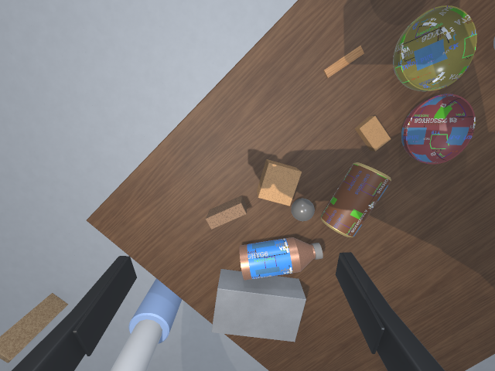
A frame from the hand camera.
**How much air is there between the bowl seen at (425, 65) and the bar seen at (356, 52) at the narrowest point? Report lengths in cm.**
4.2

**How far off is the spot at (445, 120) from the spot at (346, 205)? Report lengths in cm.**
23.6

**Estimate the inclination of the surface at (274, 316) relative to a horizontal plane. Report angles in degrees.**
0

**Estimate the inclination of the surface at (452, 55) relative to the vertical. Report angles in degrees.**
36

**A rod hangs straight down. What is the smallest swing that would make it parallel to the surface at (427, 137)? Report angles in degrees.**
90

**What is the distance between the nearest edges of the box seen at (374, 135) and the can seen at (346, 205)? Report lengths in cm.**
3.1

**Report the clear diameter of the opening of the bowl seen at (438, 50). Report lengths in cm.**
10.7

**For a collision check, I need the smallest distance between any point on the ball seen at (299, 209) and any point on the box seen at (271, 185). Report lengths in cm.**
1.3

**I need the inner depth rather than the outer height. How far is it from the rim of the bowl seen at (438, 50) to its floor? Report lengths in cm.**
4.3

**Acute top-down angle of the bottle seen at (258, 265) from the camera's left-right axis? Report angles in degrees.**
10

